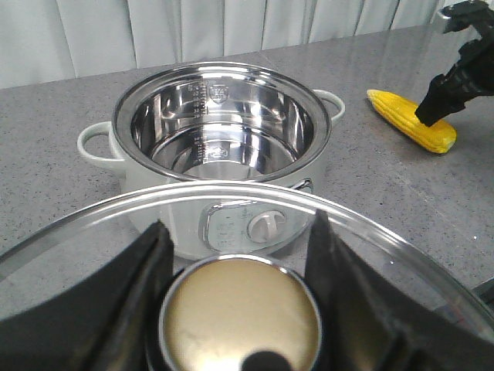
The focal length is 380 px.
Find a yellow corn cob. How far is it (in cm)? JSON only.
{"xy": [438, 138], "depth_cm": 57.5}
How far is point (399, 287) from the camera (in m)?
0.37
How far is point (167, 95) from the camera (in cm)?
47.4
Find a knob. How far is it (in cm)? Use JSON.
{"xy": [266, 226], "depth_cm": 31.4}
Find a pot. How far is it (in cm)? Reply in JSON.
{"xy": [211, 120], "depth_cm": 51.5}
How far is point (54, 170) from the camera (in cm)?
52.9
